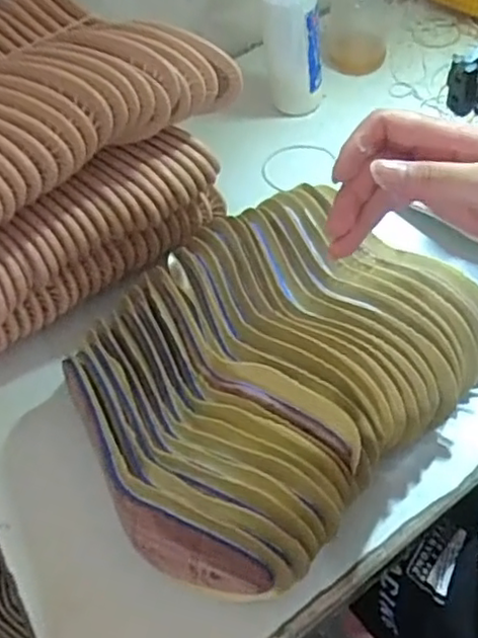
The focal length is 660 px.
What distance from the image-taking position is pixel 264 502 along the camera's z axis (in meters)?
0.41

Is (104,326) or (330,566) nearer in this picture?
(330,566)

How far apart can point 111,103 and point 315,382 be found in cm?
23.3

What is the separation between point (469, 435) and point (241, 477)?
0.19 m

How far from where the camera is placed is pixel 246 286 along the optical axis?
1.683 ft

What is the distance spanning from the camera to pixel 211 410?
1.466 ft

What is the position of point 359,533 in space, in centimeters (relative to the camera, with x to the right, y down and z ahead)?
(8.6, 14.9, 48.4)

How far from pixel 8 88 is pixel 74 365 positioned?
202 mm

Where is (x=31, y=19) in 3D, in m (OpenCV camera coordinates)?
(-0.169, -0.244, 0.533)

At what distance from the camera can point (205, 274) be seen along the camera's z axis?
1.730 feet

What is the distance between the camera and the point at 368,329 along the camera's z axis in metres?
0.47

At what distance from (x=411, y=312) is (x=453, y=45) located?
1.318ft

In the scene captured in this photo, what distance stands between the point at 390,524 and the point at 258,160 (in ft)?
1.24

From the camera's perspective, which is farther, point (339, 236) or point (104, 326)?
point (104, 326)

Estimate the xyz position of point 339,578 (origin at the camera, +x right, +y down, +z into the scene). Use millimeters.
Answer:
(69, 172, 466)

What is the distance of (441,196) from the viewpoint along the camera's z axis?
1.047ft

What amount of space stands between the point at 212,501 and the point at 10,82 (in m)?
0.30

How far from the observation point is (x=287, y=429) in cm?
42.7

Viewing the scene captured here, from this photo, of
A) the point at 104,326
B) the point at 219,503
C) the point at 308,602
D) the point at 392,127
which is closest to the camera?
the point at 392,127

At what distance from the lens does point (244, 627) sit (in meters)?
0.46

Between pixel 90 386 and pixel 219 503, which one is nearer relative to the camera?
pixel 219 503

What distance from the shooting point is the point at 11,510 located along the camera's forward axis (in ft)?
1.71

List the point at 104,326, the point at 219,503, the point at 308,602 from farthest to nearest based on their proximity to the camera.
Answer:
the point at 104,326, the point at 308,602, the point at 219,503
